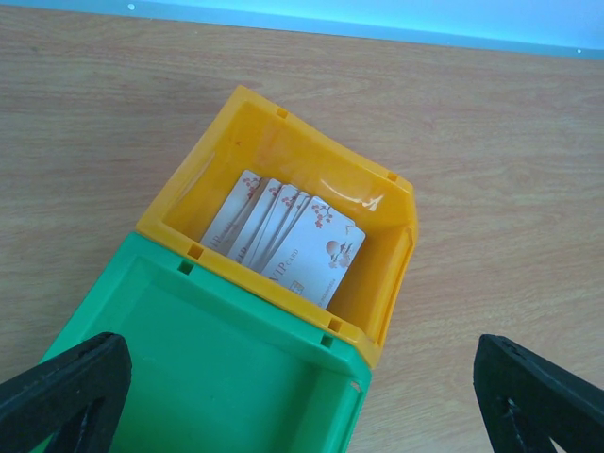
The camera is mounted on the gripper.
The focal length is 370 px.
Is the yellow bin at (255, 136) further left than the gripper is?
yes
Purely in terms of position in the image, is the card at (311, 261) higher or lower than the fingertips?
higher
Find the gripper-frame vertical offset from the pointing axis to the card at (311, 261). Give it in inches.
3.0 down
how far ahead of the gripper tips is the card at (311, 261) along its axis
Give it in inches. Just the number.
6.6
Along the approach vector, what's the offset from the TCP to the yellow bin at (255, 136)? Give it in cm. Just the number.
19.5
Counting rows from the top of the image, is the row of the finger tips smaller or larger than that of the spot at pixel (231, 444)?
smaller
